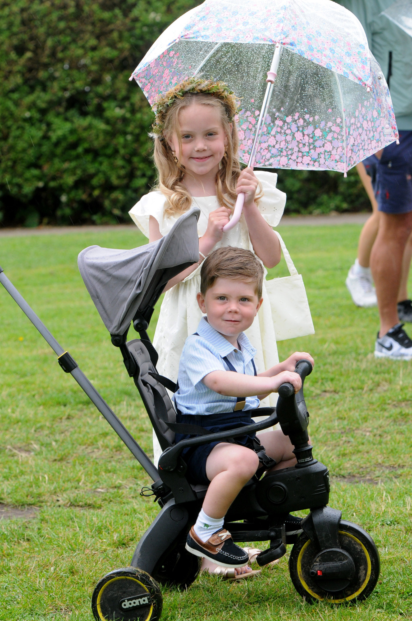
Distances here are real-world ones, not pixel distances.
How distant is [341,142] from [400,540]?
1.67 m

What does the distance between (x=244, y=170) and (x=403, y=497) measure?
64.1 inches

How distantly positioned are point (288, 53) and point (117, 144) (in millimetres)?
19606

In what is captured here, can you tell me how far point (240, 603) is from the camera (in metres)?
5.32

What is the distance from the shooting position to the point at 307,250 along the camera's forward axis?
20.0 metres

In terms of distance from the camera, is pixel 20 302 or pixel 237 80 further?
pixel 237 80

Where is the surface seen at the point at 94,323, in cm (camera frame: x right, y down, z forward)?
(-95, 11, 1401)

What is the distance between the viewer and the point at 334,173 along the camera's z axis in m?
27.1

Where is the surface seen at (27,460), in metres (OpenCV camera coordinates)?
(-0.87, 0.73, 8.04)

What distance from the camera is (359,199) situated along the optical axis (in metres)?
28.3

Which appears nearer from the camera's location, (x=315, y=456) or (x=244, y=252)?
(x=244, y=252)

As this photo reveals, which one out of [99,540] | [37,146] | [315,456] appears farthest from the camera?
[37,146]

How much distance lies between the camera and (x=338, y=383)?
999 cm

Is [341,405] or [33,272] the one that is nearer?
[341,405]

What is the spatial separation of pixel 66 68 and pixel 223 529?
21487 mm

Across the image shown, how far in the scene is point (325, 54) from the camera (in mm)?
5862

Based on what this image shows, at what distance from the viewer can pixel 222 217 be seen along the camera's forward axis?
5.94 metres

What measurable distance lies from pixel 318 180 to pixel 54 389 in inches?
709

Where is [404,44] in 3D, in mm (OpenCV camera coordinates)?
(1263, -1693, 10441)

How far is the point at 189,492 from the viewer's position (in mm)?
5127

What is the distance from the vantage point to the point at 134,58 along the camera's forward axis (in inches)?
1048

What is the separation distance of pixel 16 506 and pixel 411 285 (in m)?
9.06

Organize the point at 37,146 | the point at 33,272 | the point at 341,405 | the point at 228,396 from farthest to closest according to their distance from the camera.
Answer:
1. the point at 37,146
2. the point at 33,272
3. the point at 341,405
4. the point at 228,396
